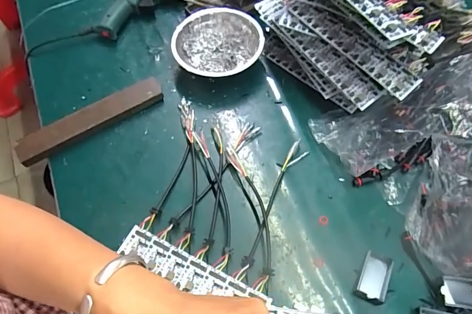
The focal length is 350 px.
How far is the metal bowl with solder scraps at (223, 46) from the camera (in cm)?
51.7
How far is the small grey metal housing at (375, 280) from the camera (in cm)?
38.4
